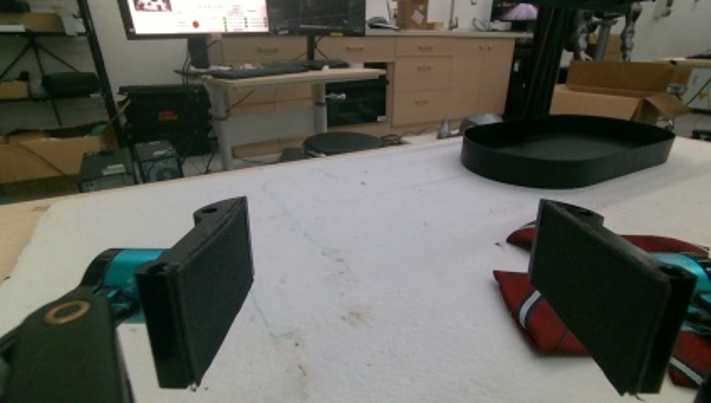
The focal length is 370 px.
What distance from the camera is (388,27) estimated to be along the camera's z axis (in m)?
2.580

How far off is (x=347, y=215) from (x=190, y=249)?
0.802 ft

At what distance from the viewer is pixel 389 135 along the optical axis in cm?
271.5

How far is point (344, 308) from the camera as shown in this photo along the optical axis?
0.205 m

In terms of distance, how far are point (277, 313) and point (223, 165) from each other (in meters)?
1.771

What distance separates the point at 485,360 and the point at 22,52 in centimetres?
344.9

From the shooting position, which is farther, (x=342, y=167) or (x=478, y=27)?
(x=478, y=27)

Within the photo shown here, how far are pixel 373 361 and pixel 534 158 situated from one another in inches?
10.88

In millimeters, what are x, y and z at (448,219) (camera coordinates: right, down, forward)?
(78, 15, 305)

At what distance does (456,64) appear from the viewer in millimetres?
2808

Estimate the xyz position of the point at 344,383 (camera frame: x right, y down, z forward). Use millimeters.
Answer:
(-5, 80, 160)

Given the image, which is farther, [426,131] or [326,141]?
[426,131]

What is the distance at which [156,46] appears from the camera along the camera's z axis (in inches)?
104.75

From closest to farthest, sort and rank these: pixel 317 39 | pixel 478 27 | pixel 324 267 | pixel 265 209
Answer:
pixel 324 267 < pixel 265 209 < pixel 317 39 < pixel 478 27

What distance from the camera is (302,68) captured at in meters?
1.710

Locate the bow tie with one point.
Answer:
(537, 316)

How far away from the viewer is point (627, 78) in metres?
1.604

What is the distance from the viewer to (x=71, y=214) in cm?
31.7
